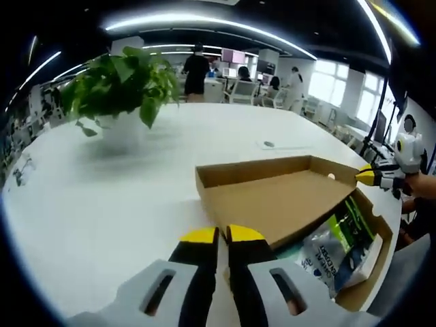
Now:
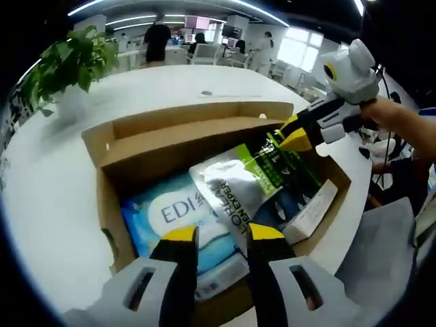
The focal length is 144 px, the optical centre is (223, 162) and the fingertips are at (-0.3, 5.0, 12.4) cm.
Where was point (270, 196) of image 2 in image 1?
[347, 253]
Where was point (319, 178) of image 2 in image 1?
[373, 232]
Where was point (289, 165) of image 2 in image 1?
[357, 226]
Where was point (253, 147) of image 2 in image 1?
[338, 217]
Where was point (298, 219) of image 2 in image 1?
[363, 268]
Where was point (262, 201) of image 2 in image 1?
[343, 258]
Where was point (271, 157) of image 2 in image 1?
[348, 221]
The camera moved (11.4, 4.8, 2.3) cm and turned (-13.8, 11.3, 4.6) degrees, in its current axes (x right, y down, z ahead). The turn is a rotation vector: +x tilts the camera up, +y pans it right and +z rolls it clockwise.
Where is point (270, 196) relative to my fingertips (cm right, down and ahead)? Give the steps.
Same point in image 1: (347, 253)
Lens distortion: too large to triangulate
Depth ≈ 16.3 cm
Right of the camera ≈ 5.6 cm
Down from the camera ≈ 4.1 cm
From the fingertips = (right, down, depth) - fingertips = (5.6, 4.1, 16.3) - (-0.3, 5.0, 12.4) = (5.9, -0.9, 3.9) cm
Between the fingers? no
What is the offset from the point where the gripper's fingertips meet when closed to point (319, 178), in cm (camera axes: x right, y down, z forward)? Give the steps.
Same point in image 1: (373, 232)
Lens distortion: too large to triangulate
Depth ≈ 20.2 cm
Right of the camera ≈ 16.2 cm
Down from the camera ≈ 2.6 cm
From the fingertips = (right, down, depth) - fingertips = (16.2, 2.6, 20.2) - (-0.3, 5.0, 12.4) = (16.5, -2.4, 7.8) cm
Between the fingers? no
